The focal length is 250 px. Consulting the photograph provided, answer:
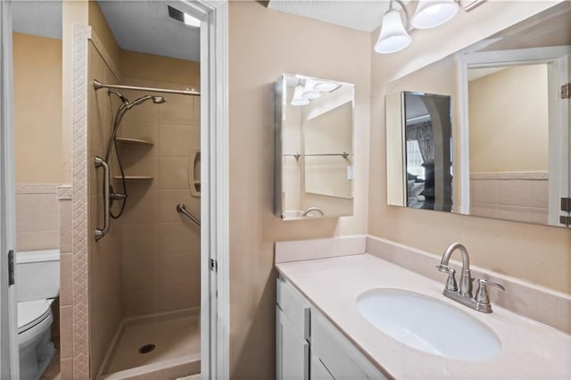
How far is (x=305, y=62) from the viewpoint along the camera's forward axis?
53.2 inches

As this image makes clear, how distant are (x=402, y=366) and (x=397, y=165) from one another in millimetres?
939

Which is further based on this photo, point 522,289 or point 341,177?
point 341,177

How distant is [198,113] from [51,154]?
111 cm

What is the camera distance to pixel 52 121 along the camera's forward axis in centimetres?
183

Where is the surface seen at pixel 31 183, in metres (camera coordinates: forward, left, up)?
(1.80, 1.80, 0.05)

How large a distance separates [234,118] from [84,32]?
1.05 metres

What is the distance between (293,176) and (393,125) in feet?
1.92

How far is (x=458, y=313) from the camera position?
33.5 inches

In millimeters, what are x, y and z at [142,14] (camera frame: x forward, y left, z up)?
(1641, 925, 1132)

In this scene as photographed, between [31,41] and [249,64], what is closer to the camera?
[249,64]

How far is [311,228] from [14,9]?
2264 mm

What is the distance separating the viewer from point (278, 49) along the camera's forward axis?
130cm

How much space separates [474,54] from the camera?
94 centimetres

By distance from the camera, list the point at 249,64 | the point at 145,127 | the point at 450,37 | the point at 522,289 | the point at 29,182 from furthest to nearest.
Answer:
1. the point at 145,127
2. the point at 29,182
3. the point at 249,64
4. the point at 450,37
5. the point at 522,289

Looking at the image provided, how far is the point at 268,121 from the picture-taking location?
1.30 meters

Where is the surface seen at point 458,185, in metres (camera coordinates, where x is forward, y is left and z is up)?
(1.00, -0.68, 0.02)

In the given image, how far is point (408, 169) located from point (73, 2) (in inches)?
79.6

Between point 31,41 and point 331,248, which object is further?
point 31,41

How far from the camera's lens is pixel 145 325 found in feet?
7.17

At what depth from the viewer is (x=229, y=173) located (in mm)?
1229

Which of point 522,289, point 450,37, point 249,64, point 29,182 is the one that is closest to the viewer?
point 522,289

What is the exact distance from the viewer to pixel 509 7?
2.77 feet
